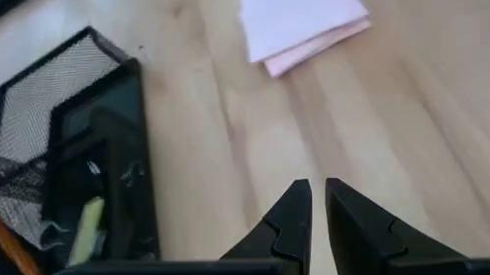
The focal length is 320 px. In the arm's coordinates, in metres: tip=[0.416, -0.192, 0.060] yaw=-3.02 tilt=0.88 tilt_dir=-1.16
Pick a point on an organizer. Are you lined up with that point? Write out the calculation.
Organizer: at (74, 158)
Spot straight below the gripper: (347, 225)
Error right in the image ≈ -0.172 m
Error up in the image ≈ 0.050 m
Image right, in the arm's axes = (cos(yaw), sin(yaw)) = (cos(-3.02), sin(-3.02)) = (-0.993, -0.121)
Image up, in the arm's axes = (-sin(yaw), cos(yaw)) = (0.121, -0.993)
Move = error right × image right + error up × image up = -0.172 × (-0.993, -0.121) + 0.050 × (0.121, -0.993) = (0.177, -0.029) m
Goal = tip + move = (0.416, -0.192) + (0.177, -0.029) = (0.593, -0.221) m
Distance to move = √(0.177² + (-0.029)²) = 0.179 m
Lined up (within 0.02 m)? 0.179 ≥ 0.02, so no
